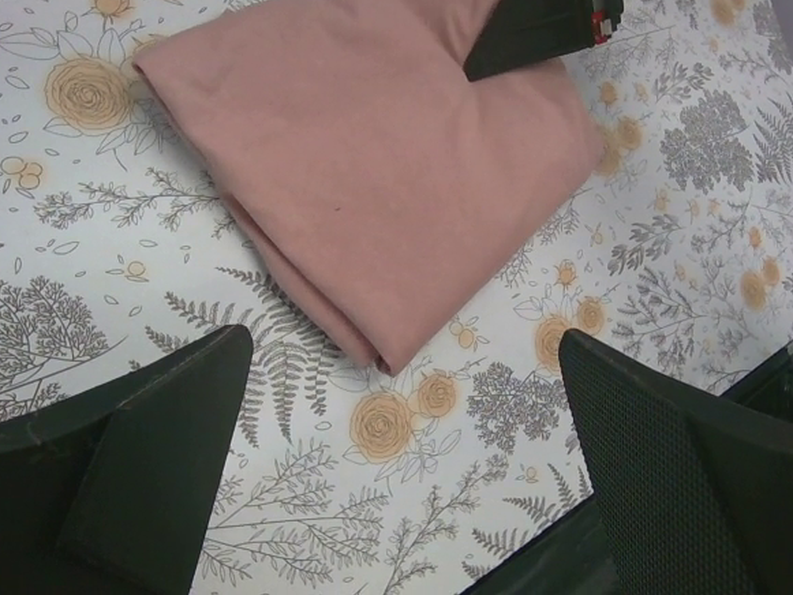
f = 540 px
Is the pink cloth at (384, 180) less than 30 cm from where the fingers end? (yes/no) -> yes
